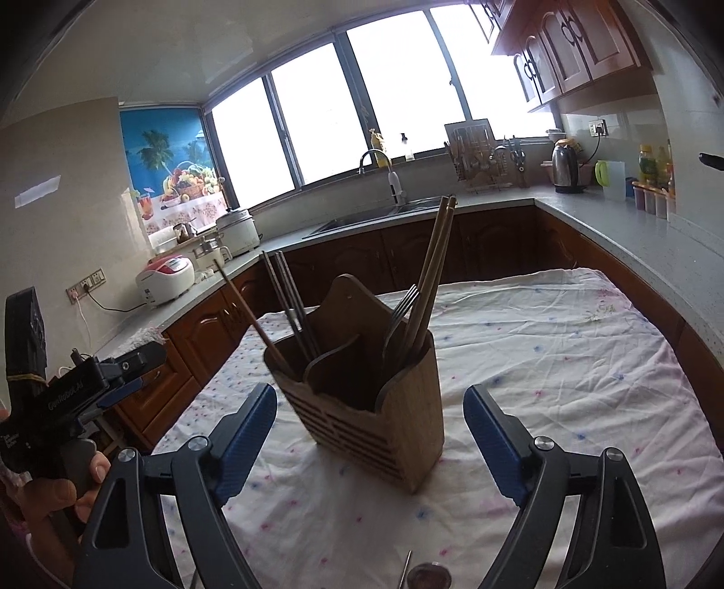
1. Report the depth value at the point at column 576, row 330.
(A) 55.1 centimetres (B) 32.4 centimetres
(B) 32.4 centimetres
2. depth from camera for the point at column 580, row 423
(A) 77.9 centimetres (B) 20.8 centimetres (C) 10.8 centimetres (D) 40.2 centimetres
(B) 20.8 centimetres
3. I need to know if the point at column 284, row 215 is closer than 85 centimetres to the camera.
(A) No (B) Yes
(A) No
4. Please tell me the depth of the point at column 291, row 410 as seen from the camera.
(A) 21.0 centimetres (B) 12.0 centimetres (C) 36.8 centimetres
(C) 36.8 centimetres
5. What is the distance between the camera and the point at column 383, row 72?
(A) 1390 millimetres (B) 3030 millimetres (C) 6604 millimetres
(A) 1390 millimetres
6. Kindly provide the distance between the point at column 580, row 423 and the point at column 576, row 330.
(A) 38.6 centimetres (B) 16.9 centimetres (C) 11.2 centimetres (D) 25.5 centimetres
(B) 16.9 centimetres
